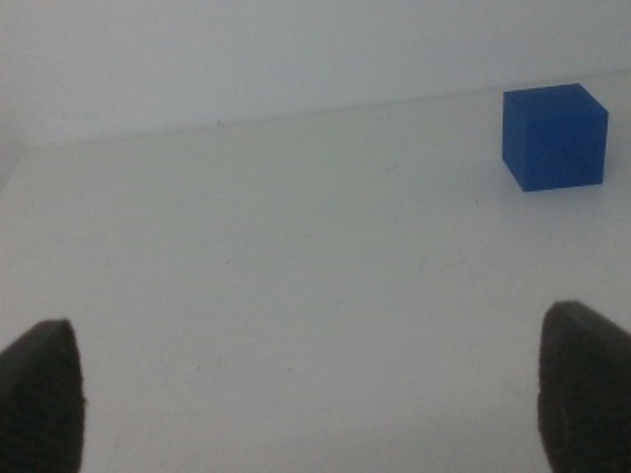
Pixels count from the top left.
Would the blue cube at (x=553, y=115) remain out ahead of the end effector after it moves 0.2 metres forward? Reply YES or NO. YES
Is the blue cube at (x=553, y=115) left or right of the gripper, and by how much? I'd say 16.0 centimetres to the right.
